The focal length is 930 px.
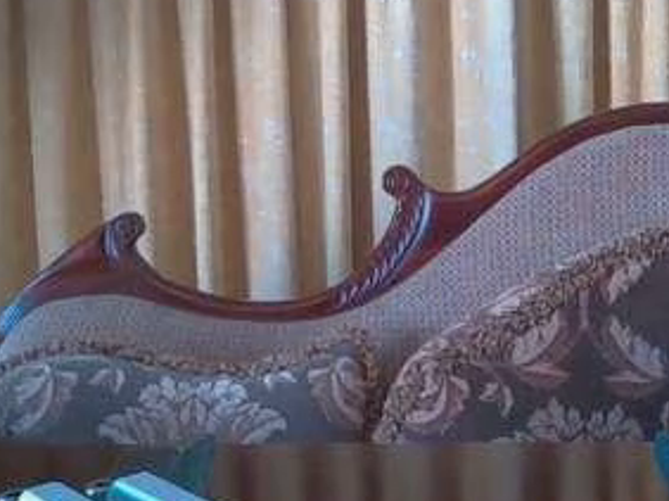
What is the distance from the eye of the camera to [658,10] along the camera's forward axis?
2268 mm

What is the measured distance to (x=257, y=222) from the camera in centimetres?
242.8

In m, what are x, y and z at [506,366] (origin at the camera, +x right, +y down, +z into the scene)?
(0.290, 0.194, 1.547)

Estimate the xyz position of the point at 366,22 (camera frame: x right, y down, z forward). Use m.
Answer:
(0.083, -0.574, 2.331)

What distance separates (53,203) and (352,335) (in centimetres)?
114.3

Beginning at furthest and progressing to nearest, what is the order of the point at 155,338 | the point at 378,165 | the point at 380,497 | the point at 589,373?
the point at 378,165, the point at 155,338, the point at 589,373, the point at 380,497

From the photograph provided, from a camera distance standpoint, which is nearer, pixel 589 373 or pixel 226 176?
pixel 589 373

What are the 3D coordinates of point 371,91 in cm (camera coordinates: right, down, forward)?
(9.6, -40.3, 234.9)

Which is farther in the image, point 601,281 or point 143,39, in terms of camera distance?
point 143,39

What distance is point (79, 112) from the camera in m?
2.47

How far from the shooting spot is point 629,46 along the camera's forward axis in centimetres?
229.3

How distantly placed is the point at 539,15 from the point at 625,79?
0.27m

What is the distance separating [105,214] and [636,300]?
1.49m

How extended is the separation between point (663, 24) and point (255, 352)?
1.32m

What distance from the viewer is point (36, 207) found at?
2524 millimetres

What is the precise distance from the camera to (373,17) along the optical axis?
7.625ft

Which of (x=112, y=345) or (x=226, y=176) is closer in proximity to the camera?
(x=112, y=345)

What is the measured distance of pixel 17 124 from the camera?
2.50 meters

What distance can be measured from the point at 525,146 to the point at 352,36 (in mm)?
515

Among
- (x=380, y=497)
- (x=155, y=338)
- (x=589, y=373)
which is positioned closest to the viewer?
(x=380, y=497)

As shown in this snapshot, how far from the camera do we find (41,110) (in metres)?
2.48

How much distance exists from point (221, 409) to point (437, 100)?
104.7 centimetres

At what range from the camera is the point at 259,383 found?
1666 millimetres
